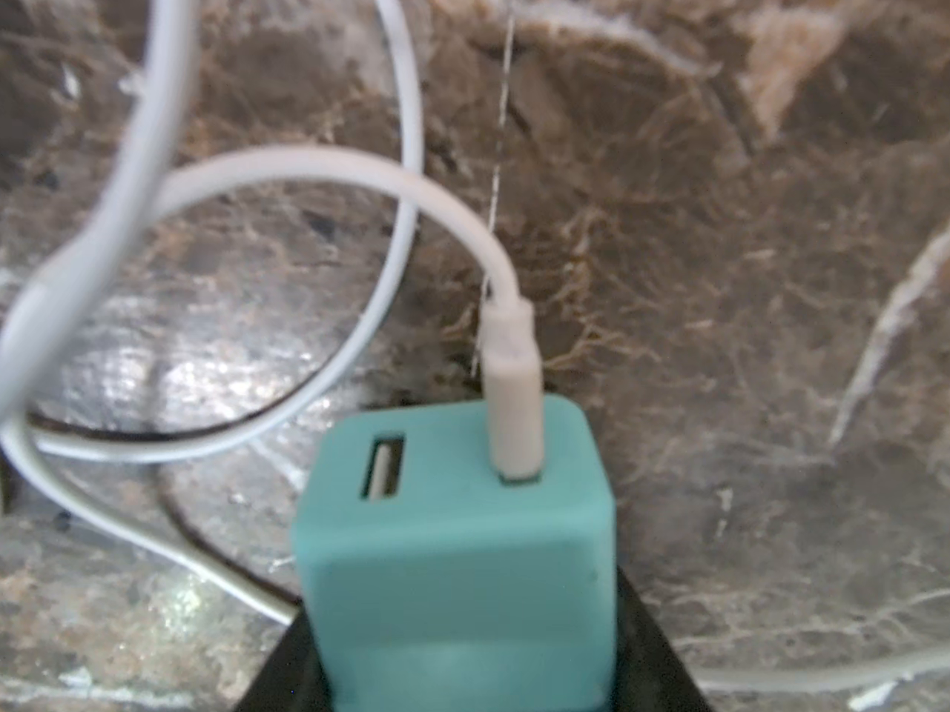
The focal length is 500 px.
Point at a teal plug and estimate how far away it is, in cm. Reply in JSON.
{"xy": [457, 573], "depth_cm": 6.1}
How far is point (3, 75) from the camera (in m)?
0.07
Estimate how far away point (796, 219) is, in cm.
7.4
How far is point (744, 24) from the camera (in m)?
0.07
